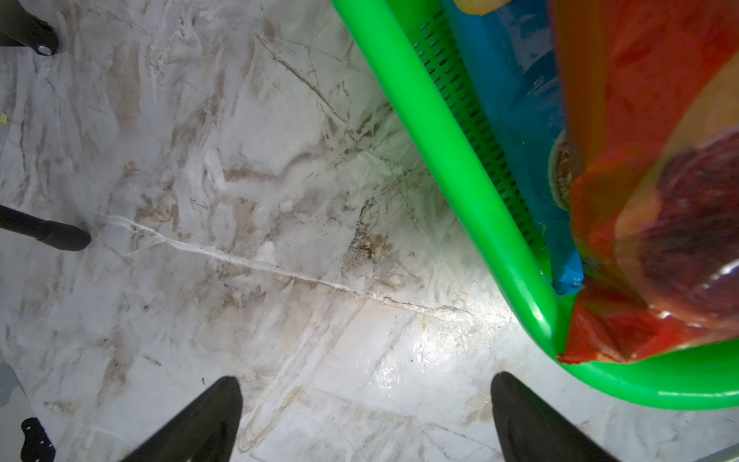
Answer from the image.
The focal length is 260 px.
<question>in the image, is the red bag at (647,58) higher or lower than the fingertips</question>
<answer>The red bag at (647,58) is higher in the image.</answer>
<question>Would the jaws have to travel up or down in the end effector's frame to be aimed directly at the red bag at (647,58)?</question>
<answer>Shift up.</answer>
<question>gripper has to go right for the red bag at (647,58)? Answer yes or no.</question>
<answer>yes</answer>
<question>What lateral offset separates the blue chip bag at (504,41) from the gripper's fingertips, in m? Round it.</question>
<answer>About 0.06 meters right, I think.</answer>
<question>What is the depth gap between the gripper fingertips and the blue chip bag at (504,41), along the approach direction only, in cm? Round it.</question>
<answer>8 centimeters in the pointing direction.</answer>
